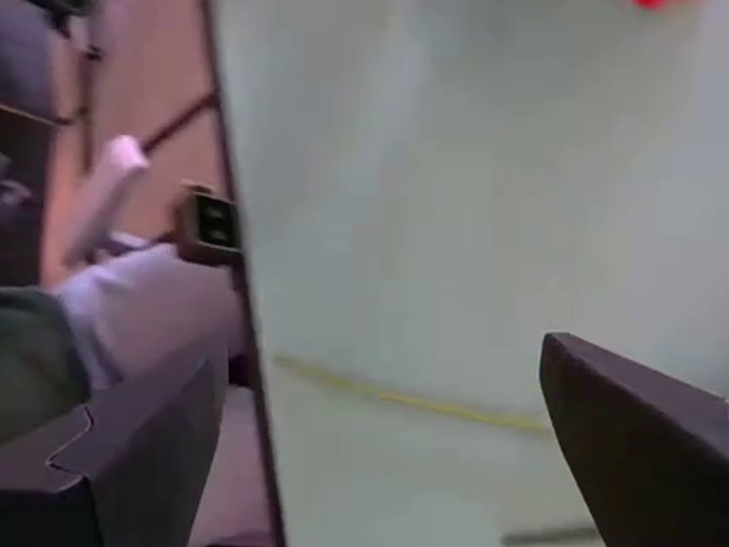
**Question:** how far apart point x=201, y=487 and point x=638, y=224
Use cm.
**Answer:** 24.0 centimeters

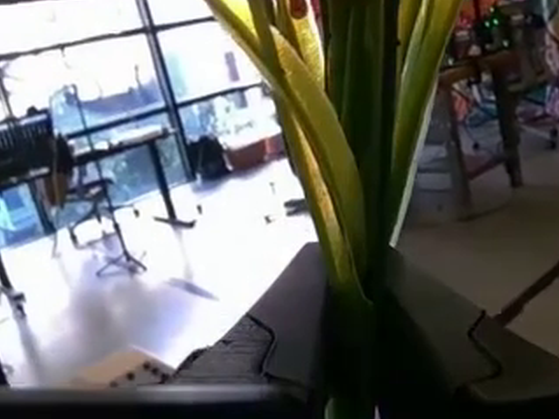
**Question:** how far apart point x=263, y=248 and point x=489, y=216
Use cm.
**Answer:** 135.5 centimeters

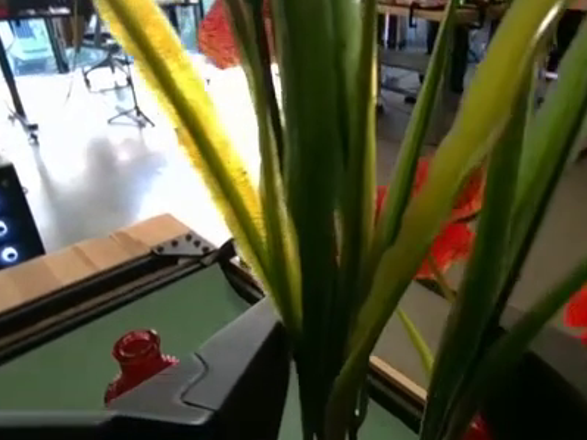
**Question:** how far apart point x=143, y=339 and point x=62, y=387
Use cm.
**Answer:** 17.8 centimeters

